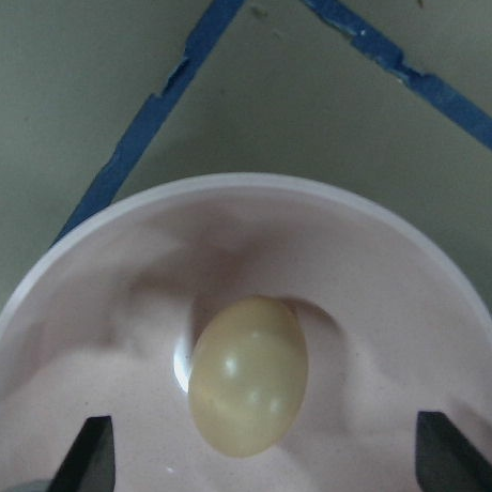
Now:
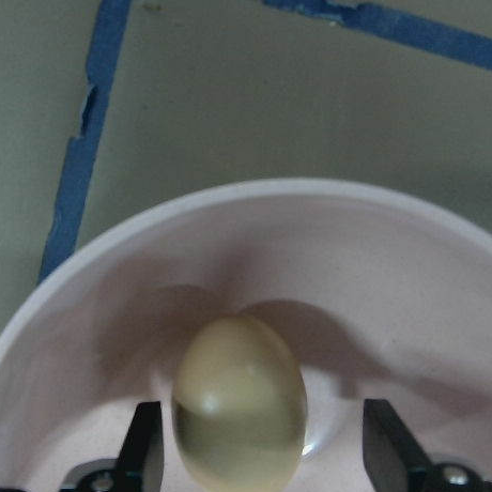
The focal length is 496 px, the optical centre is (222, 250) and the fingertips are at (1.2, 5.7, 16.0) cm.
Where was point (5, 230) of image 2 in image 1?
[67, 151]
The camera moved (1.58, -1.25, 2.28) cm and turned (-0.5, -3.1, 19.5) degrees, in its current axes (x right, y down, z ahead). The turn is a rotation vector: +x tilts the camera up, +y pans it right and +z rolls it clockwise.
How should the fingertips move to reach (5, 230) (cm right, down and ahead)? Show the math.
Match in image 1: (67, 151)
Lens distortion: small
With the camera's turn undone = (67, 151) rotated by (0.5, 3.1, -19.5) degrees = (71, 200)
Parallax in x = 71 - 5 = 66 px
Pixels from centre = 71 - 222 = -151 px
Depth = (focal length * move right - pixels from centre * move ahead) / parallax = (496 * 1.58 - (-151) * 2.28) / 66 = (783.68 - (-344.28)) / 66 = 1127.96 / 66 = 17.1 cm
Right of the camera = (x - centre x) * depth / focal length = (5 - 222) * 17.1 / 496 = -7.5 cm
Down from the camera = (y - centre y) * depth / focal length = (230 - 250) * 17.1 / 496 = -0.7 cm
Offset = (right, down, depth) - fingertips = (-7.5, -0.7, 17.1) - (1.2, 5.7, 16.0) = (-8.7, -6.4, 1.1) cm
Would closing now pinch that exact spot? no
